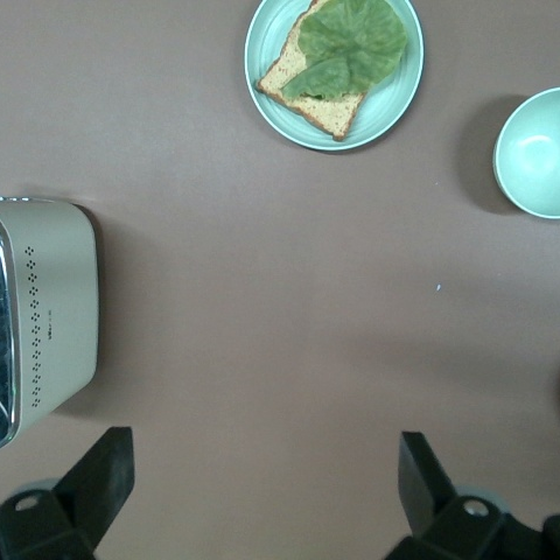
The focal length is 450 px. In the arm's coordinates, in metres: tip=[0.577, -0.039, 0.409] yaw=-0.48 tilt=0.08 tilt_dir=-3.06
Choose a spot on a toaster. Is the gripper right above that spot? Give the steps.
Toaster: at (7, 263)
Where the gripper would land: (310, 291)
Gap right in the image ~ -0.270 m
Gap up in the image ~ 0.052 m
Image right, in the arm's axes = (cos(yaw), sin(yaw)) = (cos(-0.48), sin(-0.48)) = (0.887, -0.462)
Image up, in the arm's axes = (-sin(yaw), cos(yaw)) = (0.462, 0.887)
Move = gap right * image right + gap up * image up = -0.270 * (0.887, -0.462) + 0.052 * (0.462, 0.887) = (-0.215, 0.171) m
New position = tip + move = (0.577, -0.039) + (-0.215, 0.171) = (0.362, 0.132) m
Length of the move = sqrt((-0.215)**2 + 0.171**2) = 0.275 m
Lined up (within 0.02 m)? 0.275 >= 0.02, so no
